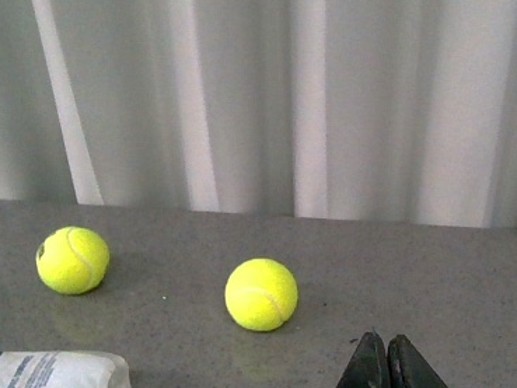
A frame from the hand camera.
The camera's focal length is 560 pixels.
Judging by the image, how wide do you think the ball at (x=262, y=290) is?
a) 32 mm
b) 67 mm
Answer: b
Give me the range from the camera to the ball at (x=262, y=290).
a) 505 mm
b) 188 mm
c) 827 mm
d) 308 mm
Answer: a
